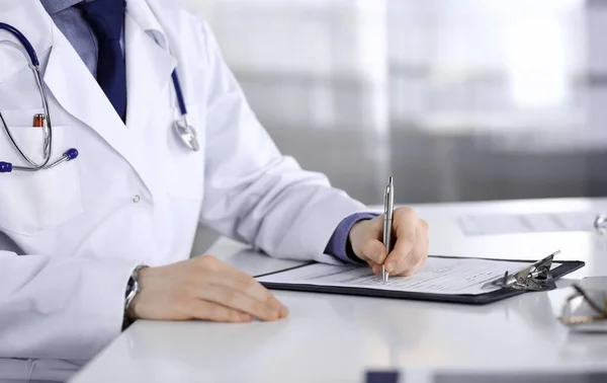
From where this photo was taken, how far away is the wristwatch?
1. 0.8 meters
2. 1.3 meters
3. 2.1 meters
2.
From where this photo was taken, how far away is the silver pen at (387, 222)?
1. 1.5 meters
2. 3.2 meters
1.
From where this photo was taken, how far away is the black clipboard?
1. 0.2 meters
2. 0.3 meters
3. 1.3 meters
4. 0.6 meters
3.
From where this photo was taken, how far away is the white paper form at (417, 284)?
1. 1.4 meters
2. 0.6 meters
1.
From where this photo was taken, how far away is the clipboard clip?
1. 1.3 meters
2. 0.9 meters
1.
From where this photo was taken, how far away is the spot at (71, 59)?
1. 2.9 meters
2. 1.5 meters
2.
